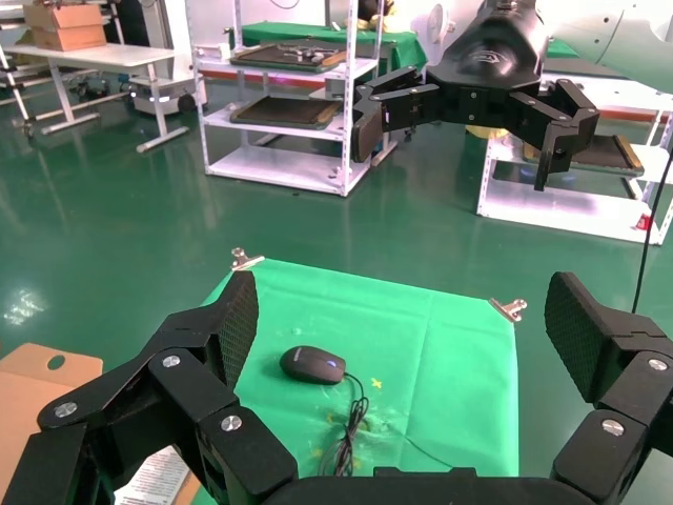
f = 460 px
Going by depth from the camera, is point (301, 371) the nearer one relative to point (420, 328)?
Yes
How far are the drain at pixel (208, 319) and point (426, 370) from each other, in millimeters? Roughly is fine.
There isn't a drain in this view.
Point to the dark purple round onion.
I don't see a dark purple round onion.
